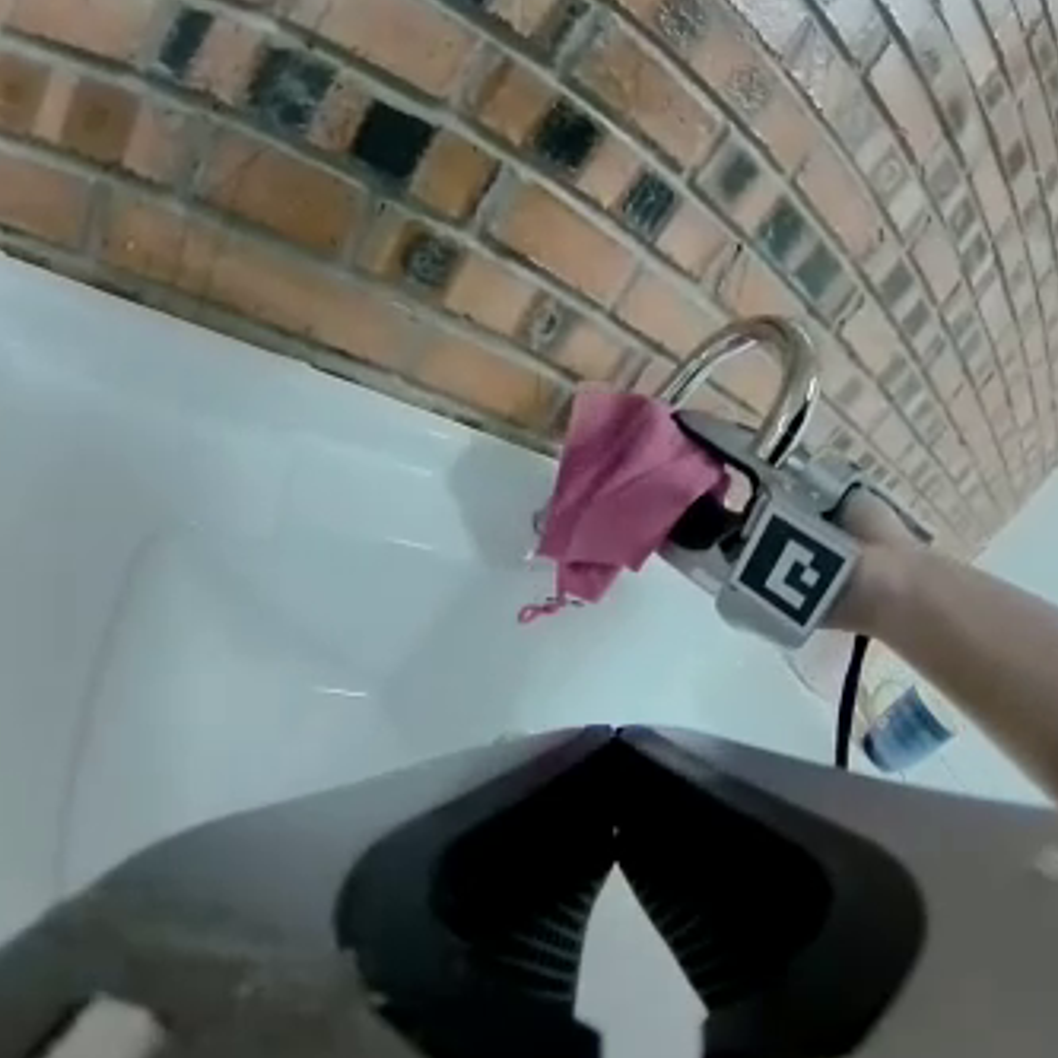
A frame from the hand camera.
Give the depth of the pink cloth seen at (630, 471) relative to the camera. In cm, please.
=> about 31 cm
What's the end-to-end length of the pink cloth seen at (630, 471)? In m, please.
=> about 0.13 m
